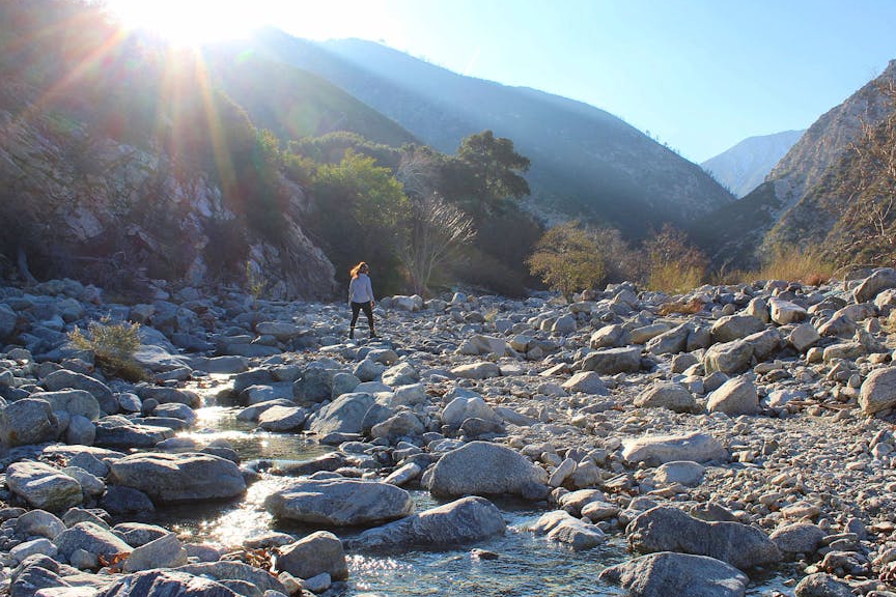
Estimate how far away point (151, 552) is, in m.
3.363
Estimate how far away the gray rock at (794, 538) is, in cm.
413.7
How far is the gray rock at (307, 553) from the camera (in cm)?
375.4
